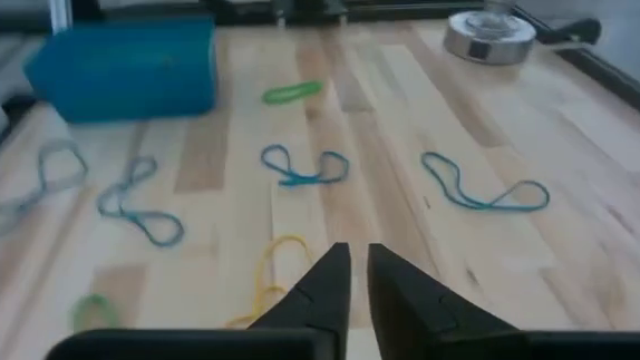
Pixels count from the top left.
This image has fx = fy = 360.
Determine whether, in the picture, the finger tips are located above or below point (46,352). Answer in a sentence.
The finger tips appear above point (46,352) in the picture.
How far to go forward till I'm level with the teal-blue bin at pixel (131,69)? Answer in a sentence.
The forward distance from the fingertips along the tool axis to the teal-blue bin is 29.4 cm.
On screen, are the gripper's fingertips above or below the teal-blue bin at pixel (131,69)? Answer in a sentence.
The gripper's fingertips appear below the teal-blue bin at pixel (131,69) in the frame.
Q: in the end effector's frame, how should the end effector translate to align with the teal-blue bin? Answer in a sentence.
Lining up the fingers on the teal-blue bin means moving them 21.1 cm to the left and 4.5 cm up.
